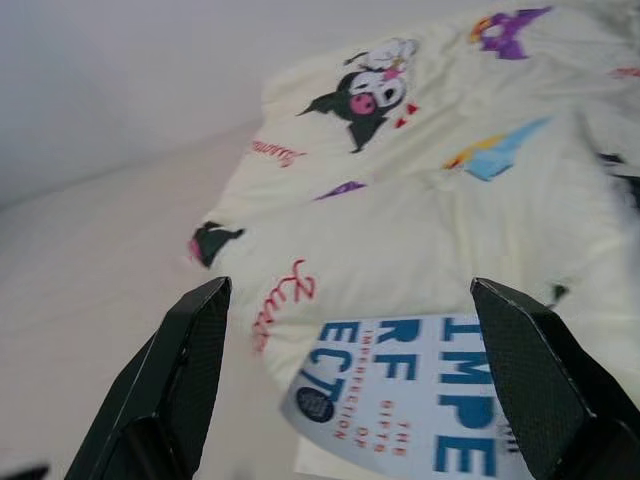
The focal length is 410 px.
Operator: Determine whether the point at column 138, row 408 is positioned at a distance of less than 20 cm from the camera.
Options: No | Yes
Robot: Yes
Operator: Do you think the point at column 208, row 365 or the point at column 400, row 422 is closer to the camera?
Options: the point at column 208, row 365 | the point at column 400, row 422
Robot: the point at column 208, row 365
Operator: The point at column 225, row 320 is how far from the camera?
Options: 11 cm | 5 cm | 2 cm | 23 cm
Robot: 11 cm
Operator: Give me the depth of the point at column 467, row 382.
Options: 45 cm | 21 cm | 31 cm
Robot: 31 cm
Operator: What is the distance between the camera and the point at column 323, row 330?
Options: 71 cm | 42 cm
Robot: 42 cm
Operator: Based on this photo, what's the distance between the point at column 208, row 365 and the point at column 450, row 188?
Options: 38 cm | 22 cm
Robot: 38 cm
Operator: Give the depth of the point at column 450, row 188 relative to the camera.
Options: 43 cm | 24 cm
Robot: 43 cm
